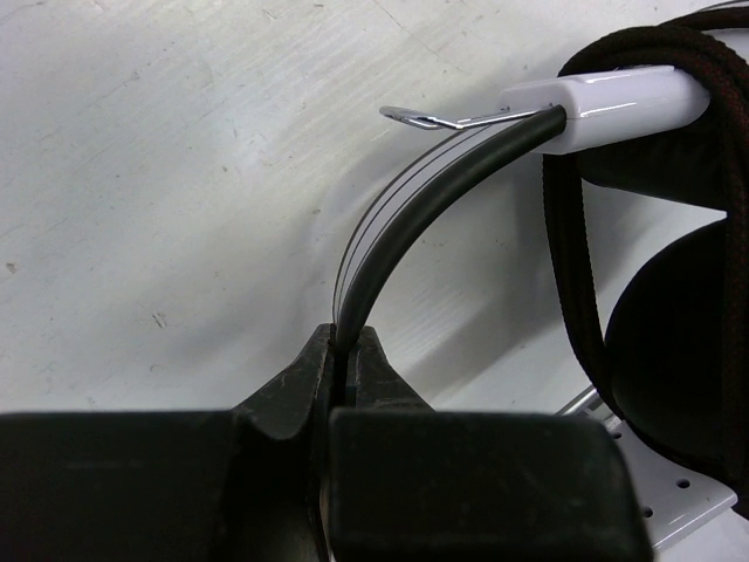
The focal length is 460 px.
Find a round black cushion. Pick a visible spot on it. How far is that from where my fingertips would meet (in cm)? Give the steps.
Where the fingertips would meet: pixel (349, 337), depth ≈ 14.9 cm
Round black cushion: pixel (664, 327), depth ≈ 16.4 cm
Ahead = object depth − fingertip depth = 16.4 − 14.9 = 1.5 cm
Right of the fingertips ≈ 11.3 cm
Down from the fingertips ≈ -0.2 cm
Total distance = √(ahead² + right² + down²) = √(1.5² + 11.3² + (-0.2)²) = 11.4 cm
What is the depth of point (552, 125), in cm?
11.0
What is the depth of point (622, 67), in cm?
13.0
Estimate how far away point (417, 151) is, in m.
0.172
